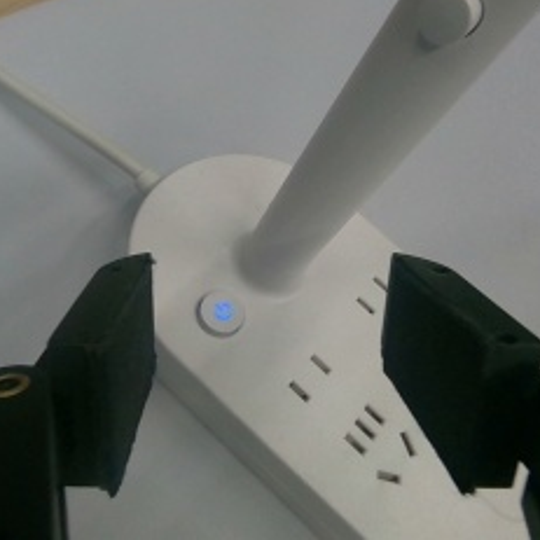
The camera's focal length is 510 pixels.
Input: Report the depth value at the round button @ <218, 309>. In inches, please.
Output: around 7 in
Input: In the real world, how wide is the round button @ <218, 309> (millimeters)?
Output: around 16 mm
